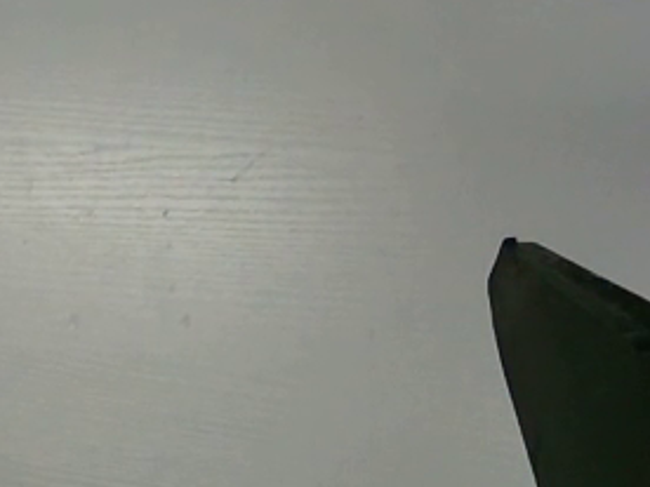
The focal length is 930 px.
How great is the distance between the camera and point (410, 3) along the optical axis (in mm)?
435

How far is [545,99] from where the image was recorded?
416 mm

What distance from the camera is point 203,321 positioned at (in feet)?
1.346

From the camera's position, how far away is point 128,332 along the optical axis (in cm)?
41.4

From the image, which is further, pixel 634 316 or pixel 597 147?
pixel 597 147

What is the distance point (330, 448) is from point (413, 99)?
155 mm

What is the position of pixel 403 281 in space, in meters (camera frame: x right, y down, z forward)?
(0.032, 0.015, 0.404)

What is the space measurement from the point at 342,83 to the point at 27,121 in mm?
157

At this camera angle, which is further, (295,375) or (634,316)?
(295,375)

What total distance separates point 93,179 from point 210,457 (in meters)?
0.139

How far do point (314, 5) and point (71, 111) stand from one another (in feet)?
0.425

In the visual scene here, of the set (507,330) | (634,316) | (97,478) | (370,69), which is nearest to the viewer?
(634,316)

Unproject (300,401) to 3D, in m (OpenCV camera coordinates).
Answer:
(-0.011, 0.065, 0.397)

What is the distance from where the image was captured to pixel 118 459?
1.314 ft

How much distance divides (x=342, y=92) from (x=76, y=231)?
0.459ft

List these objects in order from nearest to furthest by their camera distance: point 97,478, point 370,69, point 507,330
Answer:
point 507,330 < point 97,478 < point 370,69

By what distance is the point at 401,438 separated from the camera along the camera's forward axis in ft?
1.277

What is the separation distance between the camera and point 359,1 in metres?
0.438

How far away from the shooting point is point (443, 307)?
0.400 m

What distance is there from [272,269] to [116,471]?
0.108m

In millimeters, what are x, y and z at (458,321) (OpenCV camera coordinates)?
(53, 31, 398)

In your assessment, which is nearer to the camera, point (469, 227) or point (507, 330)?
point (507, 330)

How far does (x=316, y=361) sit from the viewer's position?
1.315 feet
